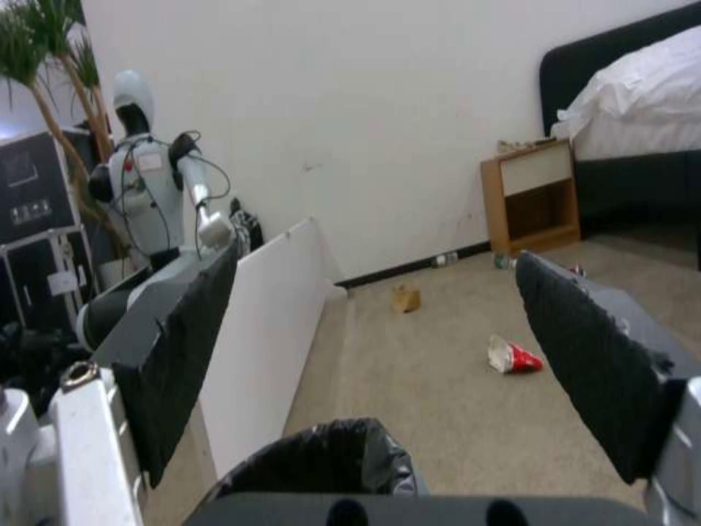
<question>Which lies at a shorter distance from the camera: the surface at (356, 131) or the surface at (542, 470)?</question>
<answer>The surface at (542, 470).</answer>
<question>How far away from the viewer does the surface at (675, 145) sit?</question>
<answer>1.29 meters.</answer>
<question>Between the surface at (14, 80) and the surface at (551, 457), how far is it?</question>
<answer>3.53 meters.</answer>
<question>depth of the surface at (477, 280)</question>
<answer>1.82 meters.</answer>
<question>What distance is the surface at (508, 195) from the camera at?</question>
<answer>1.95 meters.</answer>
